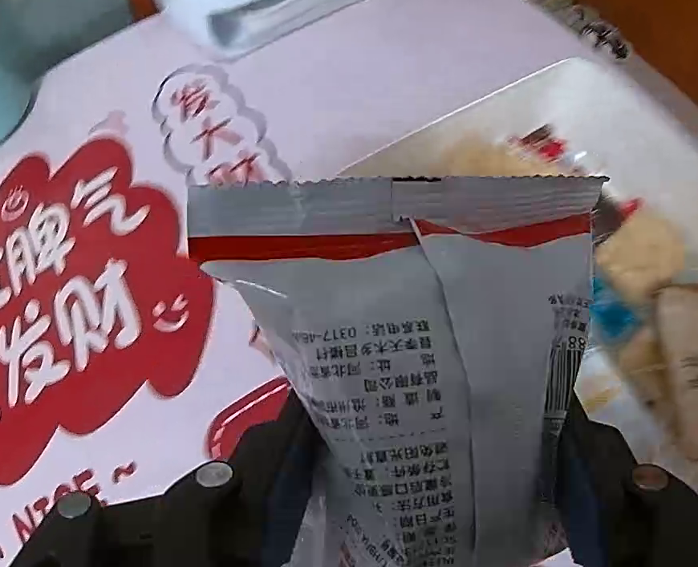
Distance (the silver snack packet at (x=421, y=356), the bin at (x=557, y=75)): 13.3 inches.
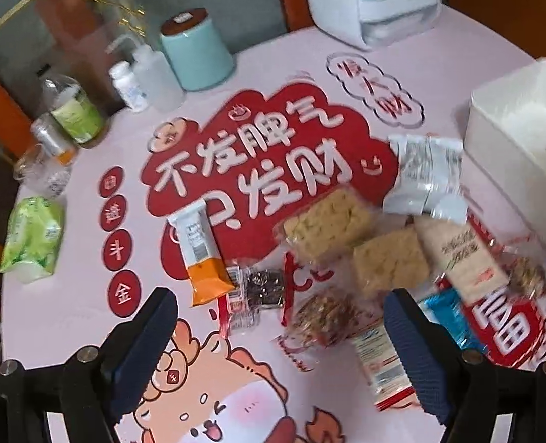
Distance (point (x=444, y=285), point (x=460, y=65)): 16.2 inches.
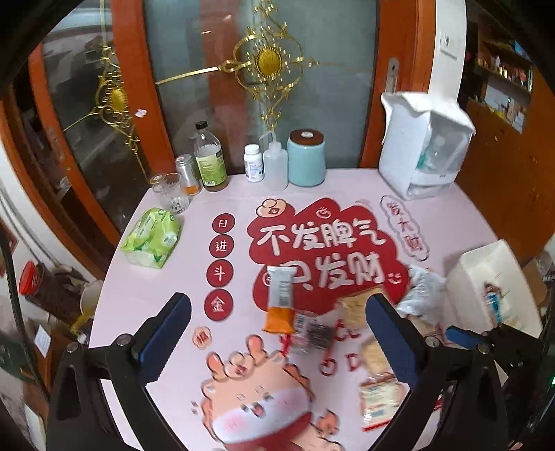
Distance (point (x=280, y=212), point (x=445, y=153)): 19.9 inches.
